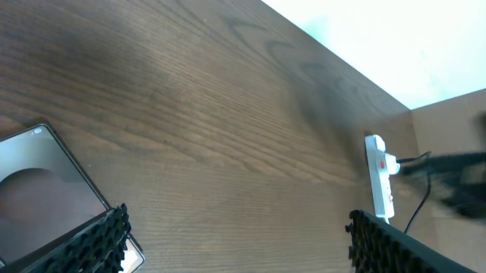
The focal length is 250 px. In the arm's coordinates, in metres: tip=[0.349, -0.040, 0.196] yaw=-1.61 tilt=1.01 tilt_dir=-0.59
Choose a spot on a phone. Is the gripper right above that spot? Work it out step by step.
Phone: pixel (53, 199)
Going straight down, the gripper lands at: (112, 223)
Gap right in the image ≈ -0.052 m
Gap up in the image ≈ 0.019 m
Image right, in the arm's axes = (cos(yaw), sin(yaw)) = (cos(-1.61), sin(-1.61)) = (-0.039, -0.999)
Image up, in the arm's axes = (-sin(yaw), cos(yaw)) = (0.999, -0.039)
Move = gap right * image right + gap up * image up = -0.052 * (-0.039, -0.999) + 0.019 * (0.999, -0.039) = (0.021, 0.051) m
New position = tip + move = (0.349, -0.040) + (0.021, 0.051) = (0.370, 0.011) m
Distance to move = sqrt(0.021^2 + 0.051^2) = 0.055 m
Lined up (within 0.02 m)? 0.055 >= 0.02, so no
